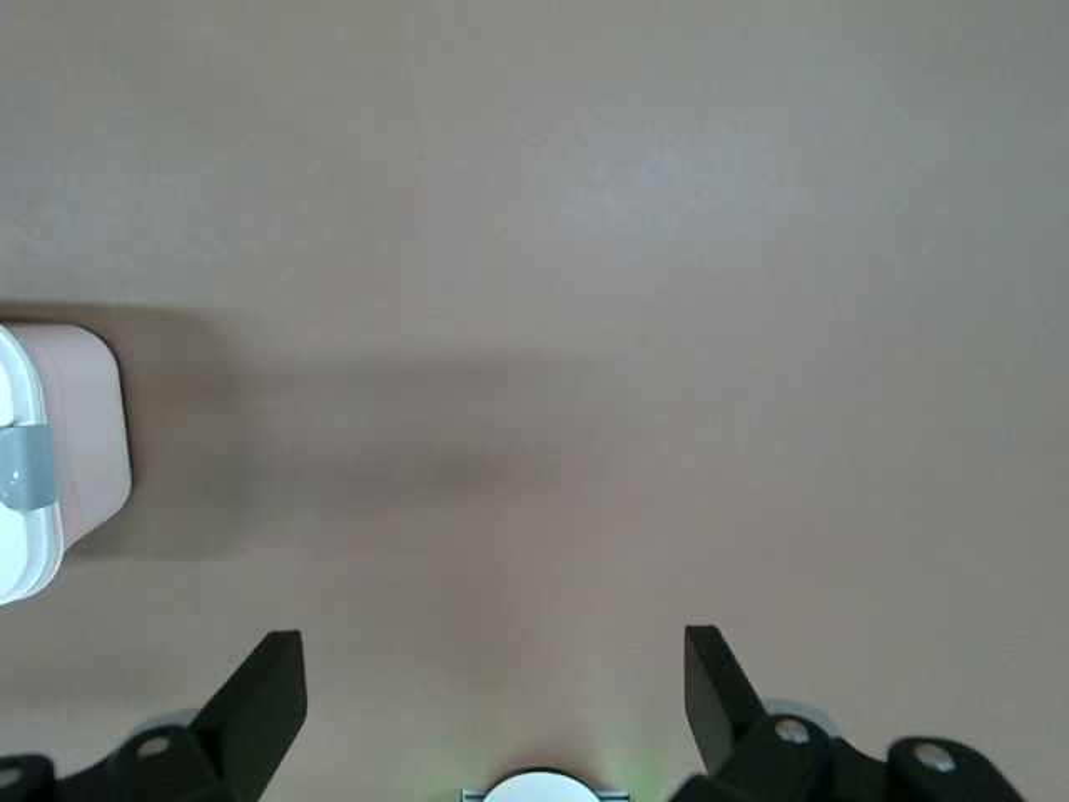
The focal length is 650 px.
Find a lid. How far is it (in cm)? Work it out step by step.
Location: (30, 547)
Edge pixels: (30, 363), (30, 593)
Size in pixels = 593 - 363 = 230 px
Real size ~ 18.7 cm
Depth = focal length * real size / size in pixels = 650 * 18.7 / 230 = 52.8 cm
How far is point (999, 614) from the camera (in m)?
0.651
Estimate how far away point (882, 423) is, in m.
0.614
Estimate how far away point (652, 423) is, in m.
0.622
